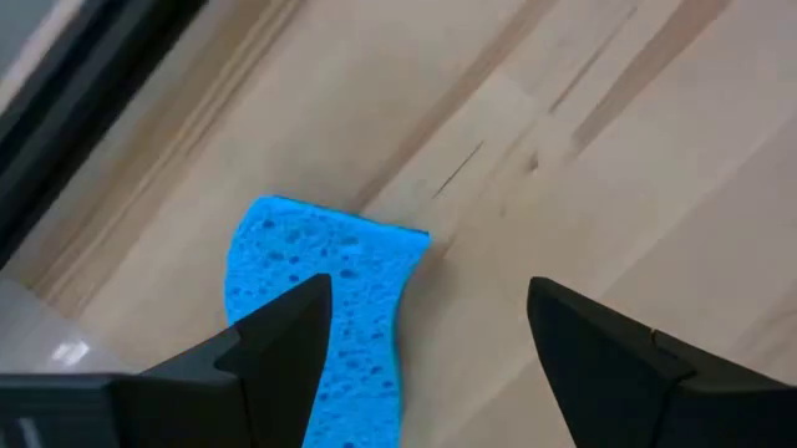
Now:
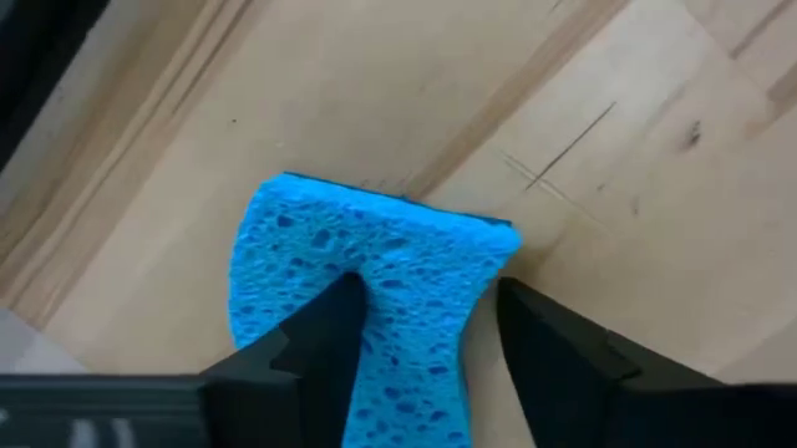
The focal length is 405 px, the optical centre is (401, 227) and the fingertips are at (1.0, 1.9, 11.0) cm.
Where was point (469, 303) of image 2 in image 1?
[400, 285]
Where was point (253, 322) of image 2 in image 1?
[239, 301]
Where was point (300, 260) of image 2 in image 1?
[276, 254]
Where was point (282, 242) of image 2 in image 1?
[264, 239]
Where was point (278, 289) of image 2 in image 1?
[257, 275]
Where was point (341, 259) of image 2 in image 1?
[307, 252]
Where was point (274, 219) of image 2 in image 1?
[261, 222]
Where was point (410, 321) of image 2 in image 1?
[360, 301]
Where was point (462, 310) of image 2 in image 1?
[395, 290]
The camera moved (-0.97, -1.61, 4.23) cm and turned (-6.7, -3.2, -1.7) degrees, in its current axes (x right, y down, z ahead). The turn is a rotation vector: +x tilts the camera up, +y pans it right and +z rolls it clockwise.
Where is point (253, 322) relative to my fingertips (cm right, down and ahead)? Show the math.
Same point in image 1: (239, 301)
Lens distortion: small
Corrected for the turn = (239, 301) rotated by (6.7, 3.2, 1.7) degrees = (265, 248)
Shift in y = 248 - 322 = -74 px
Pixels from centre = 248 - 227 = 21 px
Depth = (focal length · move down - pixels from centre · move ahead) / shift = (405 · (-1.61) - 21 · 4.23) / (-74) = (-652.05 - 88.83) / (-74) = -740.88 / (-74) = 10.0 cm
Right of the camera = (x - centre x) · depth / focal length = (253 - 401) · 10.0 / 405 = -3.7 cm
Down from the camera = (y - centre y) · depth / focal length = (322 - 227) · 10.0 / 405 = 2.3 cm
From the fingertips = (right, down, depth) - fingertips = (-3.7, 2.3, 10.0) - (1.0, 1.9, 11.0) = (-4.7, 0.4, -1.0) cm
Between the fingers? maybe
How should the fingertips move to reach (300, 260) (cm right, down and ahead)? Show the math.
Same point in image 1: (276, 254)
Lens distortion: small
Corrected for the turn = (276, 254) rotated by (6.7, 3.2, 1.7) degrees = (300, 203)
Shift in y = 203 - 260 = -57 px
Pixels from centre = 203 - 227 = -24 px
Depth = (focal length · move down - pixels from centre · move ahead) / shift = (405 · (-1.61) - (-24) · 4.23) / (-57) = (-652.05 - (-101.52)) / (-57) = -550.53 / (-57) = 9.7 cm
Right of the camera = (x - centre x) · depth / focal length = (300 - 401) · 9.7 / 405 = -2.4 cm
Down from the camera = (y - centre y) · depth / focal length = (260 - 227) · 9.7 / 405 = 0.8 cm
From the fingertips = (right, down, depth) - fingertips = (-2.4, 0.8, 9.7) - (1.0, 1.9, 11.0) = (-3.4, -1.1, -1.3) cm
Between the fingers? maybe
